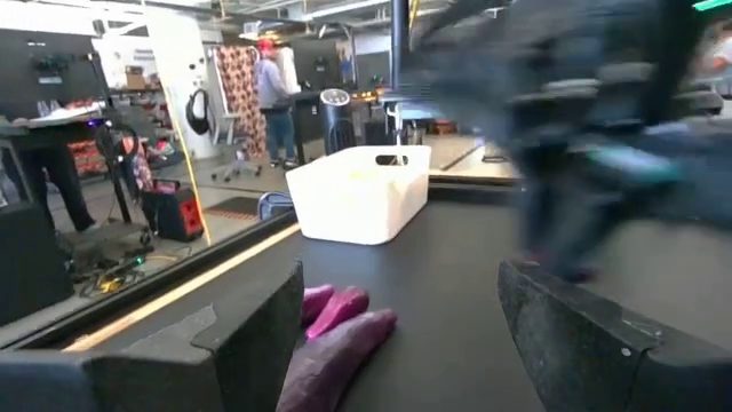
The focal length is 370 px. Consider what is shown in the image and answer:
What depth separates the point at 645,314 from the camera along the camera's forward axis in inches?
10.66

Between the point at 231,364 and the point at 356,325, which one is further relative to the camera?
the point at 356,325

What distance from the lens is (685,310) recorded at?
270 millimetres

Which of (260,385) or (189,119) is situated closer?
(260,385)

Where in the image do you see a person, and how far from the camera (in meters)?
(272, 93), 3.604 meters

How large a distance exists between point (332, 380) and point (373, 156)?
41.7cm

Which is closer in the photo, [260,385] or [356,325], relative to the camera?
[260,385]

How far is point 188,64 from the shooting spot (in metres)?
4.02

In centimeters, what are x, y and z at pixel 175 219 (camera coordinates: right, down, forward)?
(-141.8, 7.1, 269.7)

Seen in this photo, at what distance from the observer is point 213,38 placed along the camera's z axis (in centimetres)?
416.2

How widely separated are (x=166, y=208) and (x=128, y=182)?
0.53m

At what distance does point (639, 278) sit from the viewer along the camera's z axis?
0.32 metres

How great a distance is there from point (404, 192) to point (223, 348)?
16.28 inches

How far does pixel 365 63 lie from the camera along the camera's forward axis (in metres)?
3.82

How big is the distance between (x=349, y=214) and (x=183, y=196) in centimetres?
260.2

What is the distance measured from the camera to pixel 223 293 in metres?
0.35

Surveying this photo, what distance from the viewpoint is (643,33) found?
0.13m

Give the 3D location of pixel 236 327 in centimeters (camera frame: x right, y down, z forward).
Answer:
(-2.4, 2.1, 6.5)
